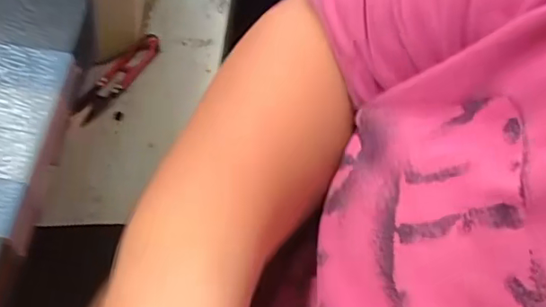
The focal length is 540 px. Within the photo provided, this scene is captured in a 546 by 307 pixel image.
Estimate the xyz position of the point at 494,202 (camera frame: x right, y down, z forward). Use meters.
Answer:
(0.077, 0.017, 0.202)

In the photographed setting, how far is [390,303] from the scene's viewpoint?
8.59 inches

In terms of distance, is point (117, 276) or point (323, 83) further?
point (323, 83)

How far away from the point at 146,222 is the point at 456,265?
4.59 inches

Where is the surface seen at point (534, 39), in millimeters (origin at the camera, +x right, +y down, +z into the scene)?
(96, -43, 210)

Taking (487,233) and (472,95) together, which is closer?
(487,233)

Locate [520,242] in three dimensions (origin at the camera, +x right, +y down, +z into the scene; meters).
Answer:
(0.082, 0.029, 0.193)

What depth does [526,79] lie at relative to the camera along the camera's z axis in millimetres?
213

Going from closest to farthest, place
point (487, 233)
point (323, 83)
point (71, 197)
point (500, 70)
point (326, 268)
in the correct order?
point (487, 233) → point (500, 70) → point (326, 268) → point (323, 83) → point (71, 197)

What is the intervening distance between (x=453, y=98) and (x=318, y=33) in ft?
0.299

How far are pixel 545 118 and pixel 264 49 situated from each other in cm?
14.8

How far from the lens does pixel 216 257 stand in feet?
0.671

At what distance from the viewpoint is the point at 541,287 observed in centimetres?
18.8

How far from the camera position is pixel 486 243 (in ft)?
0.654

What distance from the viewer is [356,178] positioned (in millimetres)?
254

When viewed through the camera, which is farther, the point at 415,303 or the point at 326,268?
the point at 326,268

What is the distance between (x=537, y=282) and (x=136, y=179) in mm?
275

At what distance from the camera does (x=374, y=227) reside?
0.765 feet

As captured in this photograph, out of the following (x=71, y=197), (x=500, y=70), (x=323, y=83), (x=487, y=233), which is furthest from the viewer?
(x=71, y=197)

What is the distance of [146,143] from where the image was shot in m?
0.407

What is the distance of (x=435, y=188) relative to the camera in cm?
21.9

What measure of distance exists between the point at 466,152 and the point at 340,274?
0.072 m
